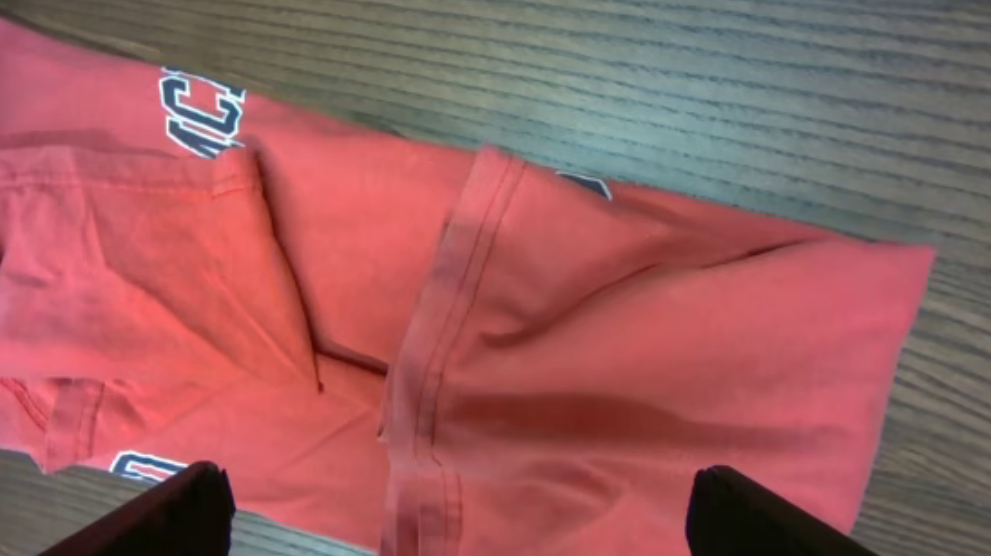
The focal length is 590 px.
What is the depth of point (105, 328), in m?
0.264
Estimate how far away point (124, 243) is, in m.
0.266
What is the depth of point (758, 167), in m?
0.243
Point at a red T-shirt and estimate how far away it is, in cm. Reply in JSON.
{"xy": [461, 339], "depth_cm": 25.0}
